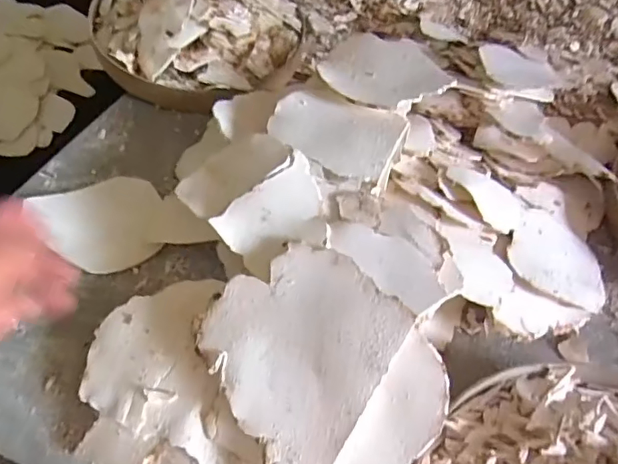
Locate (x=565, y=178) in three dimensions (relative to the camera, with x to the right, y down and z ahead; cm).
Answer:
(31.4, -6.5, 65.5)

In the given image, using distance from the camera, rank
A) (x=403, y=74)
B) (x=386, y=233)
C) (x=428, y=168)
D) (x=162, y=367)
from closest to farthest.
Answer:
(x=162, y=367)
(x=386, y=233)
(x=428, y=168)
(x=403, y=74)

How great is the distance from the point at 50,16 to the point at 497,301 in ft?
4.03

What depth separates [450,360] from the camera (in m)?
0.50

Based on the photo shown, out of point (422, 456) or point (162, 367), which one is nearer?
point (422, 456)

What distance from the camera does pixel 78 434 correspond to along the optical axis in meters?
0.42

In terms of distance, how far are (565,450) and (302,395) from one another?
20.2 cm

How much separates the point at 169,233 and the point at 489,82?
0.45 m

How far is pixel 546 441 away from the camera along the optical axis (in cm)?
40.4

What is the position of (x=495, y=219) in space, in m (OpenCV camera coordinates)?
(0.191, -0.013, 0.546)

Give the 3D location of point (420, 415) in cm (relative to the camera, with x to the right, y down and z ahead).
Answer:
(8.3, 13.8, 39.8)

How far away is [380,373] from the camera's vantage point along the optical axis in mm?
397

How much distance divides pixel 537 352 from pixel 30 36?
3.725ft

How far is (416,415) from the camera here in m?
0.40

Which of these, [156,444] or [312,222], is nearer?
[156,444]

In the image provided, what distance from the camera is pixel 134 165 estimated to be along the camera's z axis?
62.4 cm

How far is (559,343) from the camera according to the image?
511mm

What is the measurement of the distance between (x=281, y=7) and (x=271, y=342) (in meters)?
0.53

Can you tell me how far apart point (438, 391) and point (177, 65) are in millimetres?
514

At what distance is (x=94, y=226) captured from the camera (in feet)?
1.79

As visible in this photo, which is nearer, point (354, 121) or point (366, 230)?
point (366, 230)

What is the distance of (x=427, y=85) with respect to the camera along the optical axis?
0.61 m

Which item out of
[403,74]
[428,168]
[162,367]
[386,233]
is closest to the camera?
[162,367]
